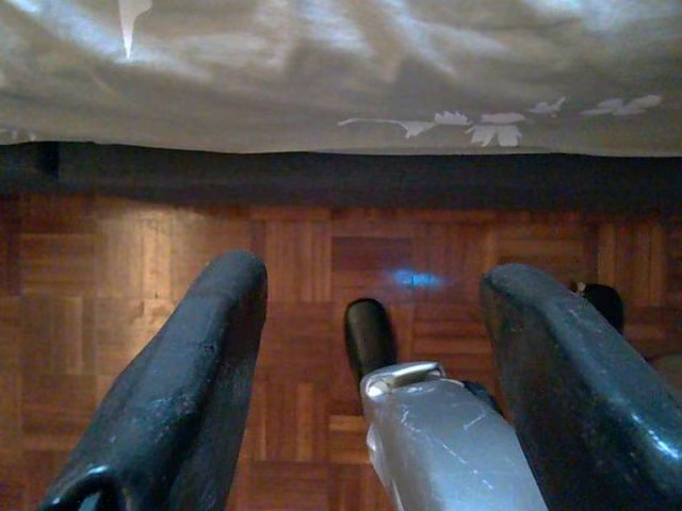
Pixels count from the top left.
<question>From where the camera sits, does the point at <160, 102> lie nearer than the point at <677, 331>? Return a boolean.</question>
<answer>true</answer>
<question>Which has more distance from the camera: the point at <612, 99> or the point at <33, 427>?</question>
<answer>the point at <33, 427></answer>
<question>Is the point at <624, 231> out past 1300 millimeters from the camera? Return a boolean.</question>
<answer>false</answer>
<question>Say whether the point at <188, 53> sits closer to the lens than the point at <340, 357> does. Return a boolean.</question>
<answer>true</answer>
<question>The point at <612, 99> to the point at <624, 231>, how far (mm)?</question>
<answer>473 millimeters</answer>
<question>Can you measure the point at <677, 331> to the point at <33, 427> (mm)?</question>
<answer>1041 millimeters</answer>
